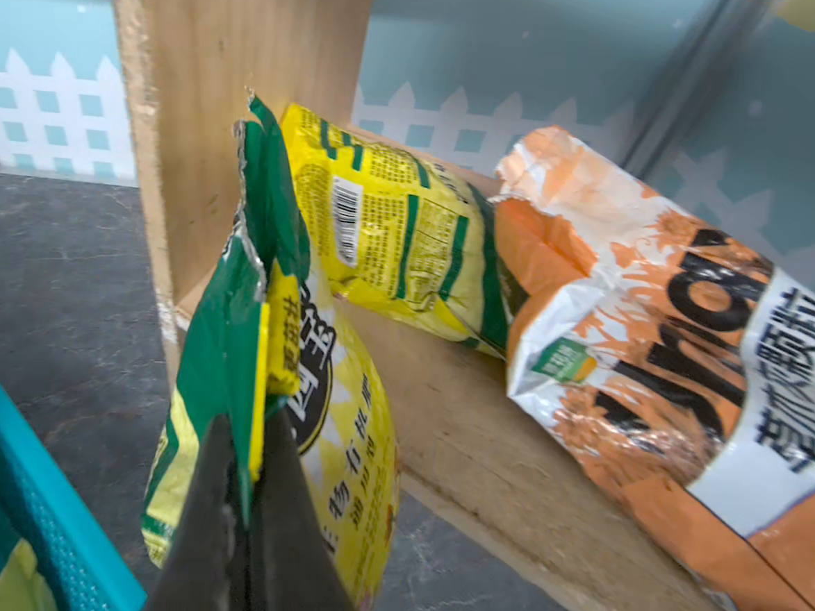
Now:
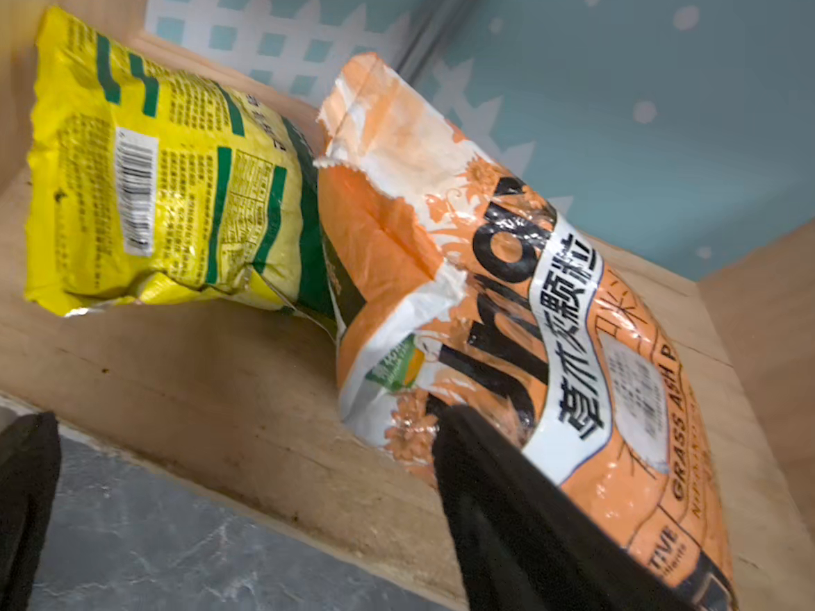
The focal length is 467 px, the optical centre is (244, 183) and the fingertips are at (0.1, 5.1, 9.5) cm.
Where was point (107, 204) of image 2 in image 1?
[326, 225]
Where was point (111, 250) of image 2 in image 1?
[327, 256]
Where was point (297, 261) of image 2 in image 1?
[479, 296]
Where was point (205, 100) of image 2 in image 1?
[398, 161]
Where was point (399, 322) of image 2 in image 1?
[558, 311]
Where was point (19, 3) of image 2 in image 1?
[274, 100]
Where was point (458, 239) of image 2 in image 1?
[649, 285]
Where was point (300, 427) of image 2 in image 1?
[482, 443]
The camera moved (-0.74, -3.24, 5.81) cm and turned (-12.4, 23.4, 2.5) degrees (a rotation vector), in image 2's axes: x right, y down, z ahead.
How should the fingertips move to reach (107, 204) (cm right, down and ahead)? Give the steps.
Same point in image 1: (326, 225)
Lens distortion: small
Corrected for the turn = (326, 225) rotated by (12.4, -23.4, -2.5) degrees = (131, 123)
Disparity in y = 123 - 204 = -81 px
Pixels from centre = 123 - 183 = -60 px
Depth = (focal length × move down - pixels from centre × move ahead) / disparity = (467 × (-3.24) - (-60) × 5.81) / (-81) = (-1513.08 - (-348.6)) / (-81) = -1164.48 / (-81) = 14.4 cm
Right of the camera = (x - centre x) × depth / focal length = (107 - 244) × 14.4 / 467 = -4.2 cm
Down from the camera = (y - centre y) × depth / focal length = (204 - 183) × 14.4 / 467 = 0.6 cm
From the fingertips = (right, down, depth) - fingertips = (-4.2, 0.6, 14.4) - (0.1, 5.1, 9.5) = (-4.3, -4.5, 4.9) cm
Between the fingers? no
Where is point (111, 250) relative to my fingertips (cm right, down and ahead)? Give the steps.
Same point in image 1: (327, 256)
Lens distortion: small
Corrected for the turn = (327, 256) rotated by (12.4, -23.4, -2.5) degrees = (134, 154)
Disparity in y = 154 - 250 = -96 px
Pixels from centre = 154 - 183 = -29 px
Depth = (focal length × move down - pixels from centre × move ahead) / disparity = (467 × (-3.24) - (-29) × 5.81) / (-96) = (-1513.08 - (-168.49)) / (-96) = -1344.59 / (-96) = 14.0 cm
Right of the camera = (x - centre x) × depth / focal length = (111 - 244) × 14.0 / 467 = -4.0 cm
Down from the camera = (y - centre y) × depth / focal length = (250 - 183) × 14.0 / 467 = 2.0 cm
From the fingertips = (right, down, depth) - fingertips = (-4.0, 2.0, 14.0) - (0.1, 5.1, 9.5) = (-4.1, -3.1, 4.5) cm
Between the fingers? no
